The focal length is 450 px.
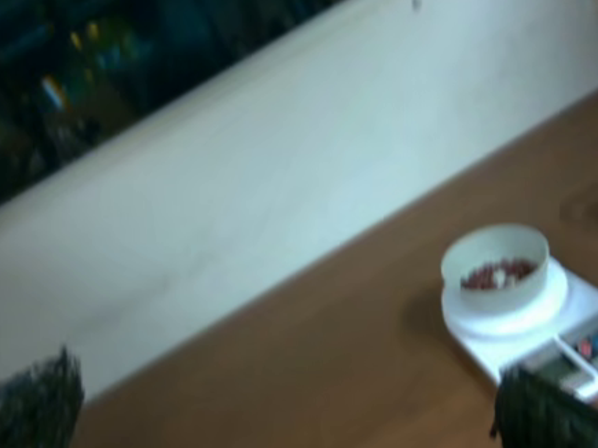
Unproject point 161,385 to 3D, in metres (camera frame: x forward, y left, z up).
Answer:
(0.764, 0.237, -0.279)

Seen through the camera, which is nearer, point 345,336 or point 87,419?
point 345,336

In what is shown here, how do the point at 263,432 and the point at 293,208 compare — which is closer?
the point at 263,432

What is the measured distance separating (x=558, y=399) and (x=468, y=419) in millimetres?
439

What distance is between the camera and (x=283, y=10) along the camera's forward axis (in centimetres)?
73.4

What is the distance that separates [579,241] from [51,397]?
66.2 centimetres

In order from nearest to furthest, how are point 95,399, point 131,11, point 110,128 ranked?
point 131,11
point 110,128
point 95,399

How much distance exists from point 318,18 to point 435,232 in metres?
0.41

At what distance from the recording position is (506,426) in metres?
0.10

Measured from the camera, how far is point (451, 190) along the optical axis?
851 mm

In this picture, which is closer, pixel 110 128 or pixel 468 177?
pixel 110 128

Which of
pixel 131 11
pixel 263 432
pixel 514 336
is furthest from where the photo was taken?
pixel 131 11

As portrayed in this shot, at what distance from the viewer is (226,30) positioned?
2.392ft

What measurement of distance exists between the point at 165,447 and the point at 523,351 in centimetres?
49.5

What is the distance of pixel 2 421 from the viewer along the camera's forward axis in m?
0.07

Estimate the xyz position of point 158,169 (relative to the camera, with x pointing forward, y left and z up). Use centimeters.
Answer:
(75.4, 23.7, 9.1)

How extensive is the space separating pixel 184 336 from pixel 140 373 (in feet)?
0.34

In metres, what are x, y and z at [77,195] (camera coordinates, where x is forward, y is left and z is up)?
(0.735, 0.367, 0.047)

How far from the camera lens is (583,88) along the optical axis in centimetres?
90.5

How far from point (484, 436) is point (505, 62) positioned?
2.263ft

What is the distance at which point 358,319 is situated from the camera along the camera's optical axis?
0.67m

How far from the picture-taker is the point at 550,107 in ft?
2.96

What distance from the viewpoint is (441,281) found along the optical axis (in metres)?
0.66
